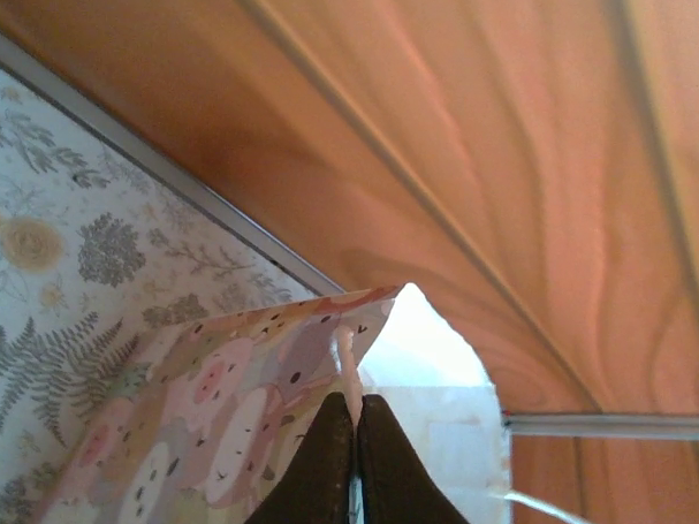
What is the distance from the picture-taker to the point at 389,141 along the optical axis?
15.76 inches

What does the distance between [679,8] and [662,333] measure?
19.15 inches

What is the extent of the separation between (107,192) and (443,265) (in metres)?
0.38

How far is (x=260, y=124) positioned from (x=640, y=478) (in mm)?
944

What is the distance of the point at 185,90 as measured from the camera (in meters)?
0.38

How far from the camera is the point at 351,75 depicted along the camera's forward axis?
34.6 cm

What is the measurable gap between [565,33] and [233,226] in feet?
1.16

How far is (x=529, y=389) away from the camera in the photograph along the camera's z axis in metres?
0.90

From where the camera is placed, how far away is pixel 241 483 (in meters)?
0.18

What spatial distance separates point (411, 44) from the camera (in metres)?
0.32

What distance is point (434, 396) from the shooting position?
248mm

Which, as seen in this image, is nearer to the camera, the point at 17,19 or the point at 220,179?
the point at 17,19

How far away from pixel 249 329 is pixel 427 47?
0.23 metres

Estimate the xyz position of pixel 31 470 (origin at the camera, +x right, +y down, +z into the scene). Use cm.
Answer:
(-21.8, 14.3, 30.4)

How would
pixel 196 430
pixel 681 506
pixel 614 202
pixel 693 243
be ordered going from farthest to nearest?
pixel 681 506 → pixel 693 243 → pixel 614 202 → pixel 196 430

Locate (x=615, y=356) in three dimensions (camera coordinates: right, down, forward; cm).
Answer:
(41.7, 14.8, 70.4)

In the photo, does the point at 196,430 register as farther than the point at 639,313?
No

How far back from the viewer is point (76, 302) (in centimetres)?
34.6

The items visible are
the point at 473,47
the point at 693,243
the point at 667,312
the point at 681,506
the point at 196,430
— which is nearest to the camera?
the point at 196,430

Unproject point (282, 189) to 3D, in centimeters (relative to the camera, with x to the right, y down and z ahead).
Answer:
(-7.1, -7.7, 48.0)

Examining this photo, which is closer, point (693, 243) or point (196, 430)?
point (196, 430)

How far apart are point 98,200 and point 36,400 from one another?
162mm

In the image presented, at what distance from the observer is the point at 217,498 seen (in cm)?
18.2
